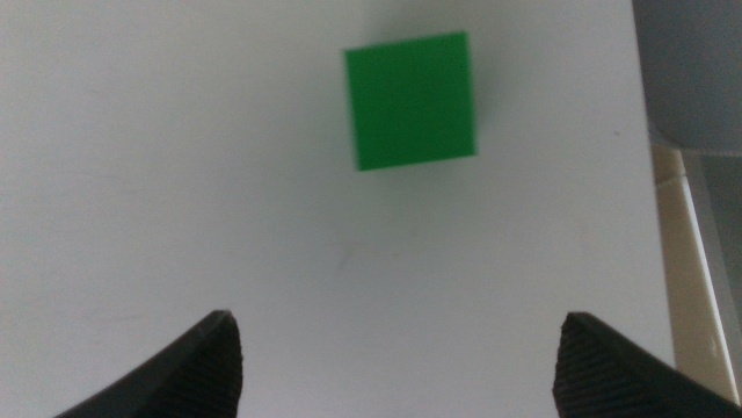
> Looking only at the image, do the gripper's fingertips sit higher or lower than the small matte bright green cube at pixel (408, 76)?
Lower.
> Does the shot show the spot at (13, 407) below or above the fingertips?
Below.
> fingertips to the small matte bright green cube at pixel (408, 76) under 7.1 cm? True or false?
False.
